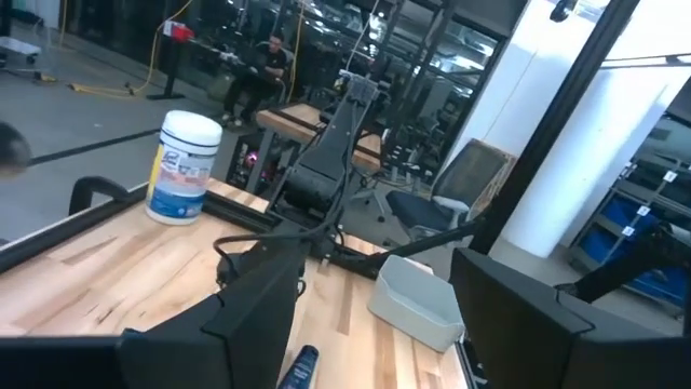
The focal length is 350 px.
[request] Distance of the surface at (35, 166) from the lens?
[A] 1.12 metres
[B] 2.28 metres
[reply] B
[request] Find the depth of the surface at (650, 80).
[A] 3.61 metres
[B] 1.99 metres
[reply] A
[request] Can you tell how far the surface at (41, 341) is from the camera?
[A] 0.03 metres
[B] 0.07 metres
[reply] A
